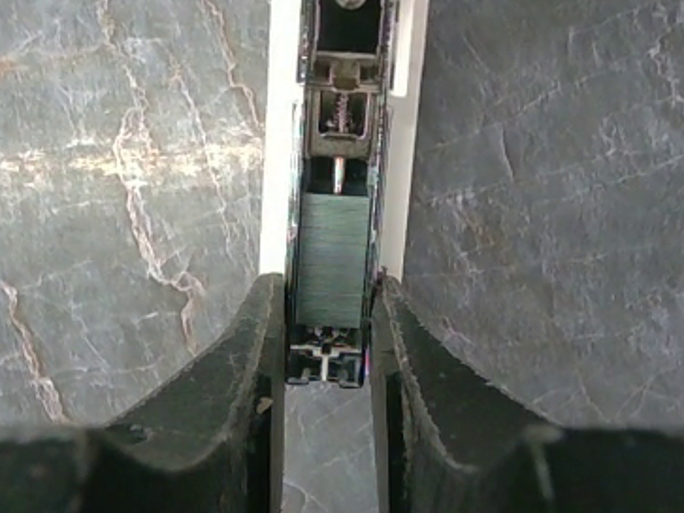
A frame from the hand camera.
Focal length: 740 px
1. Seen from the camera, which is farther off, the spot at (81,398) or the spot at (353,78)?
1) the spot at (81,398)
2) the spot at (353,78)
1
